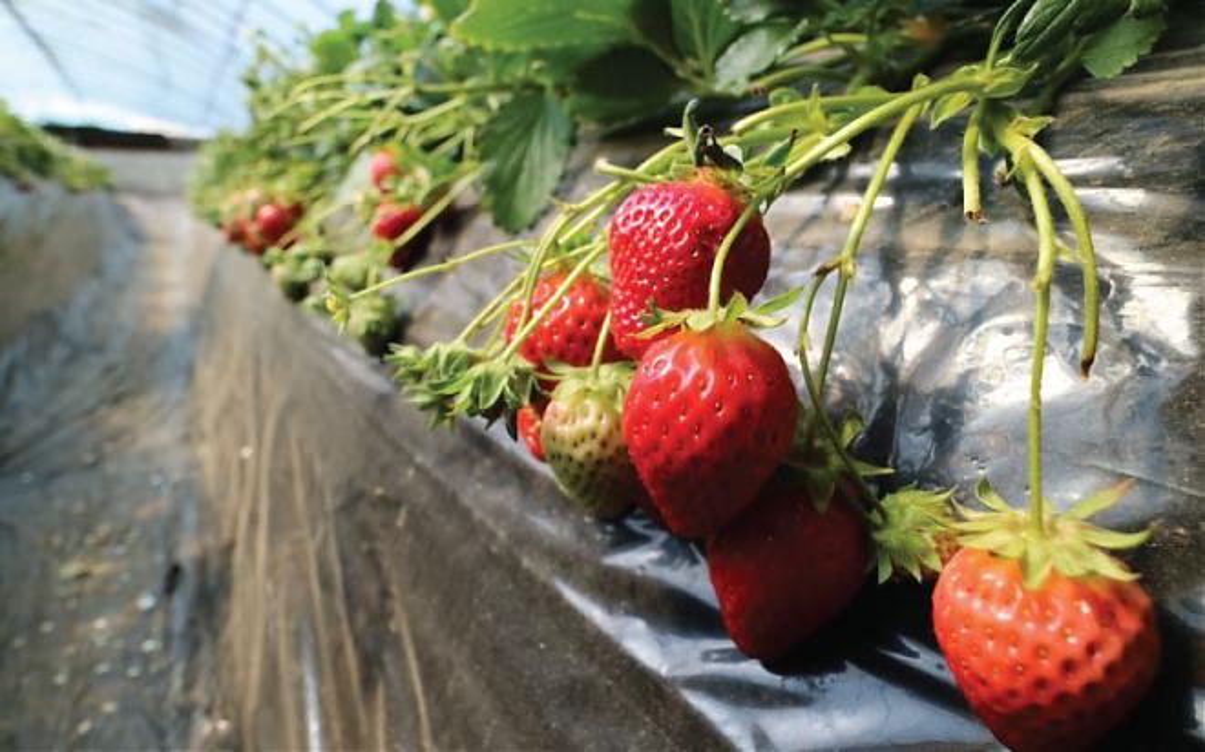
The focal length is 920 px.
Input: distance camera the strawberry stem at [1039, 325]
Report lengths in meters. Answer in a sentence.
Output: The camera is separated from the strawberry stem at [1039, 325] by 0.142 meters.
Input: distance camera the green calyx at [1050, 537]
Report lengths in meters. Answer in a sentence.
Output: The camera is separated from the green calyx at [1050, 537] by 0.148 meters.
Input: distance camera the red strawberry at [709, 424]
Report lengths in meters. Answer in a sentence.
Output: The camera is separated from the red strawberry at [709, 424] by 0.165 meters.
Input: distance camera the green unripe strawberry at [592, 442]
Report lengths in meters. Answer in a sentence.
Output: The camera is separated from the green unripe strawberry at [592, 442] by 0.202 meters.
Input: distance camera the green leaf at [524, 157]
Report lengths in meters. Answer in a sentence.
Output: The camera is separated from the green leaf at [524, 157] by 0.375 meters.
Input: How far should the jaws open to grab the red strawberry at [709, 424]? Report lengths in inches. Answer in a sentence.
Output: The width across the red strawberry at [709, 424] works out to 1.2 inches.
